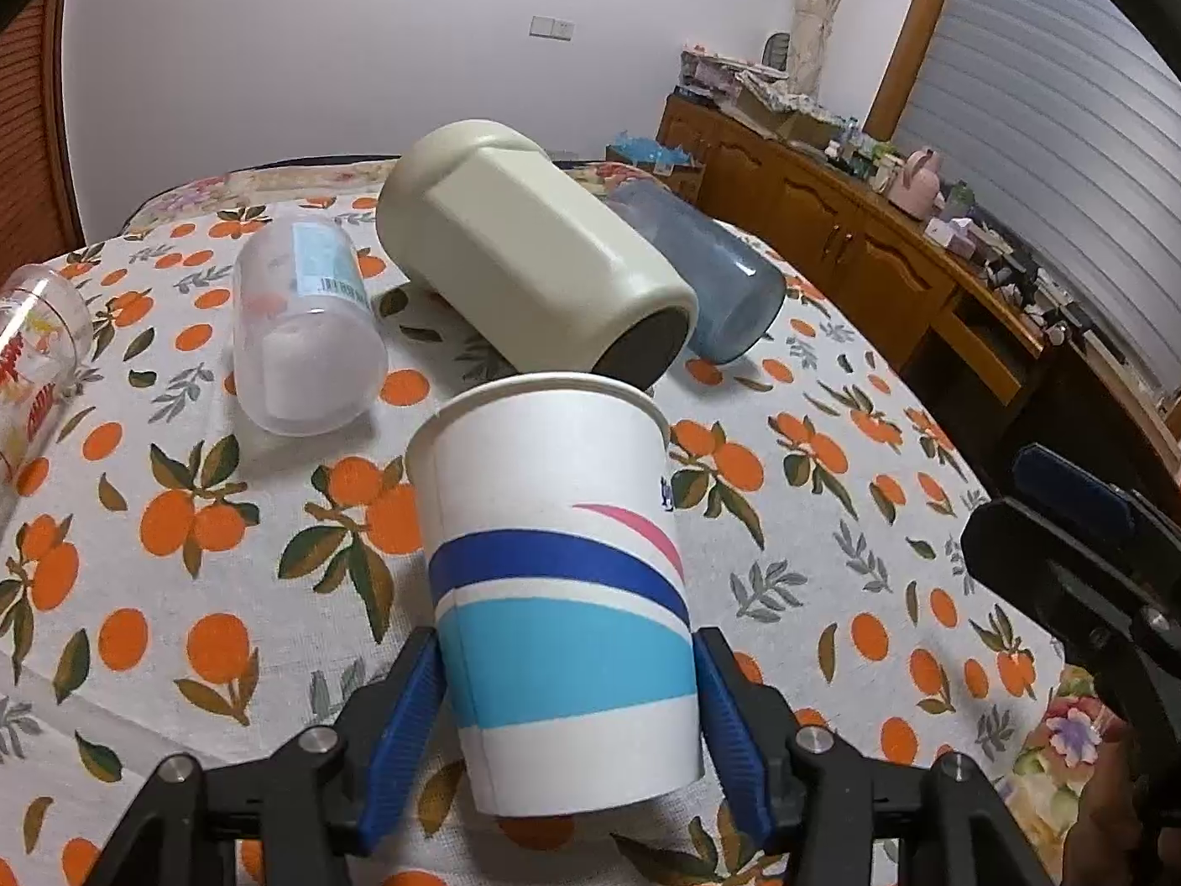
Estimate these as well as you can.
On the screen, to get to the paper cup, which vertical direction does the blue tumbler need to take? down
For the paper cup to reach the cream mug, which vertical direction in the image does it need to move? up
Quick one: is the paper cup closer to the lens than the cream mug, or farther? closer
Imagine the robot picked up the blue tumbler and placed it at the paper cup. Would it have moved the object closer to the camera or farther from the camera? closer
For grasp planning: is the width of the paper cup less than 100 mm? Yes
